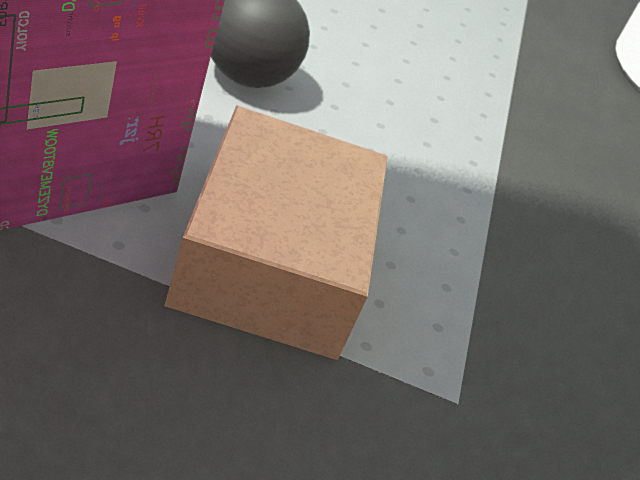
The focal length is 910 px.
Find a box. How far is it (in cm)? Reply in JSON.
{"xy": [282, 235], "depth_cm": 25.2}
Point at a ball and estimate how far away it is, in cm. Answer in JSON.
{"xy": [261, 41], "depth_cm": 32.9}
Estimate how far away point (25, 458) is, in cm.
21.2
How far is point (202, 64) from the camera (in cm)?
26.3
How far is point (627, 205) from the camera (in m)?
0.38
